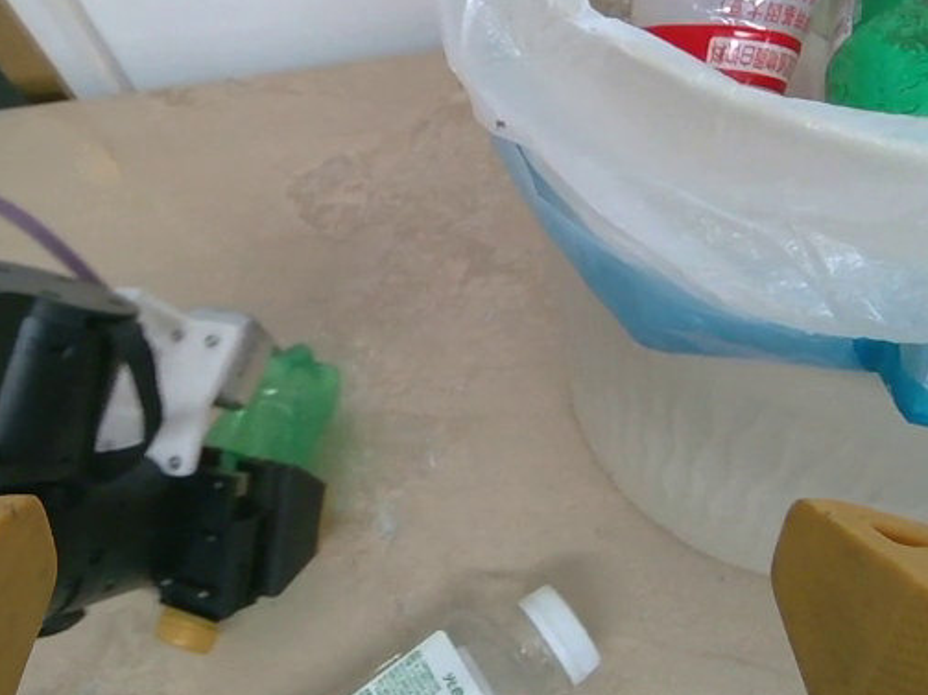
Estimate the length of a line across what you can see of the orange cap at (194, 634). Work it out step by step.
Actual size: about 2.7 cm
Edge pixels: (157, 621), (215, 642)
Size in pixels = sqrt((215 - 157)^2 + (642 - 621)^2) = 62 px
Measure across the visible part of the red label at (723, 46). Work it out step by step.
Actual size: about 3.7 cm
Edge pixels: (652, 27), (794, 66)
Size in pixels = sqrt((794 - 652)^2 + (66 - 27)^2) = 147 px
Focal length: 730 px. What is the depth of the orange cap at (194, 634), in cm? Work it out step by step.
Distance = focal length * actual size / size in pixels = 730 * 2.7 / 62 = 31.8 cm
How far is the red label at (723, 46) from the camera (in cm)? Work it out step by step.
Distance = focal length * actual size / size in pixels = 730 * 3.7 / 147 = 18.4 cm
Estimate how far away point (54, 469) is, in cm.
23.4
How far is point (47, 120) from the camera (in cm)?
67.5
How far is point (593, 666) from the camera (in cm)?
31.3
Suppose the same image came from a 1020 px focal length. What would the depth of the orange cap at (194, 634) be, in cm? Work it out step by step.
Distance = focal length * actual size / size in pixels = 1020 * 2.7 / 62 = 44.4 cm
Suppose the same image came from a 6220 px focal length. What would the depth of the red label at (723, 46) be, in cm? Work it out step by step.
Distance = focal length * actual size / size in pixels = 6220 * 3.7 / 147 = 156.6 cm
